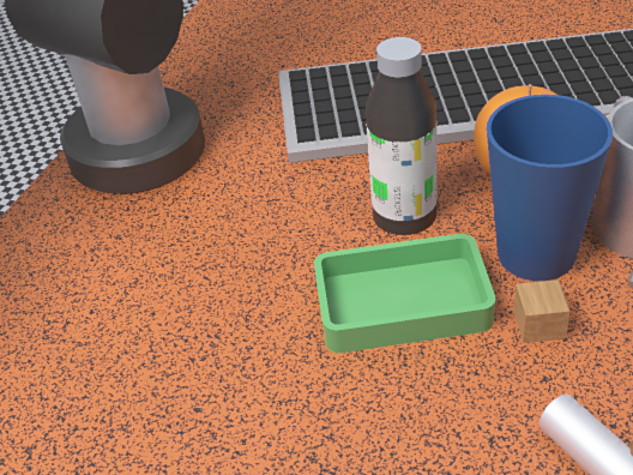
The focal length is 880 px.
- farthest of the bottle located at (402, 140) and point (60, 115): point (60, 115)
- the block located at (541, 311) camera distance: 56 centimetres
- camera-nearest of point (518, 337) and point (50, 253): point (518, 337)
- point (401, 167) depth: 63 centimetres
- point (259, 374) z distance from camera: 58 centimetres
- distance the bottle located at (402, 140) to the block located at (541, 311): 15 centimetres
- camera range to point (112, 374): 60 centimetres
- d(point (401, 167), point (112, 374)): 24 centimetres
